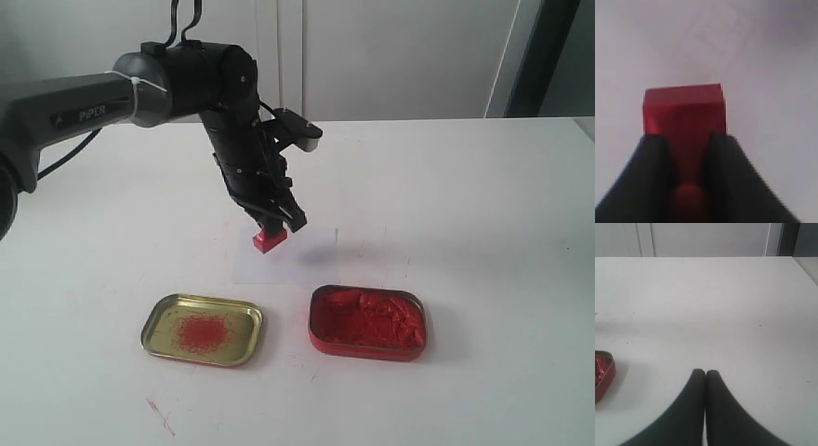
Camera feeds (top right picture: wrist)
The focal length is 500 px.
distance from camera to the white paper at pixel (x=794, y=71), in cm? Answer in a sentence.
Relative to the camera, the white paper at pixel (x=794, y=71) sits at a depth of 18 centimeters.
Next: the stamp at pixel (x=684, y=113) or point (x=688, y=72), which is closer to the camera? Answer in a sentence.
In the comparison between the stamp at pixel (x=684, y=113) and point (x=688, y=72), the closer to the camera is the stamp at pixel (x=684, y=113).
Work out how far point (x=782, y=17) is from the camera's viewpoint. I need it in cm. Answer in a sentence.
Point (x=782, y=17) lies at roughly 17 centimeters from the camera.
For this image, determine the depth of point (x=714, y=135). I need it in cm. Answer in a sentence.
From the lens, point (x=714, y=135) is about 11 centimeters away.
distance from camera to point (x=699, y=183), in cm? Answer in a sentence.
Seen from the camera, point (x=699, y=183) lies at a depth of 11 centimeters.
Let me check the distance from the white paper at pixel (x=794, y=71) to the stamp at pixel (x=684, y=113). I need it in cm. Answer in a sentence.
The real-world distance between the white paper at pixel (x=794, y=71) and the stamp at pixel (x=684, y=113) is approximately 7 centimeters.
